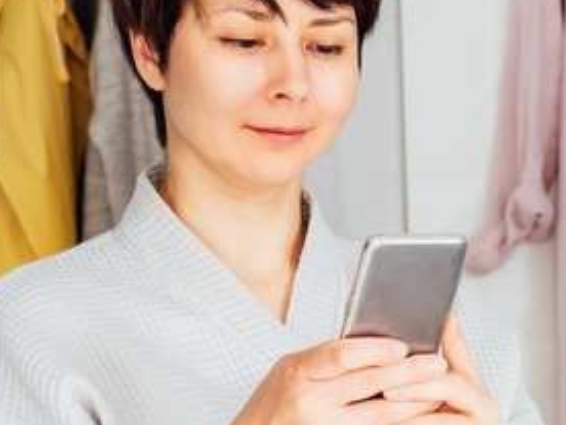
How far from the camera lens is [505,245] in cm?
243

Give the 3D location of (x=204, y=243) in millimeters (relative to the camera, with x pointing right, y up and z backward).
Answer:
(-61, -24, -1242)

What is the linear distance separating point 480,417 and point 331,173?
57.7 inches

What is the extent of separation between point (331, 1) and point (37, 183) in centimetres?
135

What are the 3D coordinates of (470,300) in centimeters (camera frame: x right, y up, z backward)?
(16, -8, -135)

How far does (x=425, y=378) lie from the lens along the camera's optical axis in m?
1.01

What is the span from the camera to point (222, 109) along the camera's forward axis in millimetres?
1139

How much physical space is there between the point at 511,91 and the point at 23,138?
2.48ft

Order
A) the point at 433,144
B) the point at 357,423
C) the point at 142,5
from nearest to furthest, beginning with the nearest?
the point at 357,423 → the point at 142,5 → the point at 433,144

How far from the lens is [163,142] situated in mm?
1298

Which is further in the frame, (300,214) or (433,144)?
(433,144)

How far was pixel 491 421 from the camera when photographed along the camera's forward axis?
41.4 inches

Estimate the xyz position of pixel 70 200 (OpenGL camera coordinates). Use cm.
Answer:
(-33, 2, -248)

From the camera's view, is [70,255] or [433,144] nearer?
[70,255]

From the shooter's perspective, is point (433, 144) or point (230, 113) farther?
point (433, 144)

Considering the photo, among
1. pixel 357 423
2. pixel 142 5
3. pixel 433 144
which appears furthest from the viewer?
pixel 433 144

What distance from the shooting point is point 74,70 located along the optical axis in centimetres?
259

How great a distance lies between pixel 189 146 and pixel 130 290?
0.12 meters

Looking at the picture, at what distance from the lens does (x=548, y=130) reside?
2.46 metres

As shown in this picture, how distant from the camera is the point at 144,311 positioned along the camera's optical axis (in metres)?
1.20

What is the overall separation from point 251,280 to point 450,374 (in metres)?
0.26

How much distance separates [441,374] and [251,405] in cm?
13

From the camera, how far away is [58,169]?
2466 mm
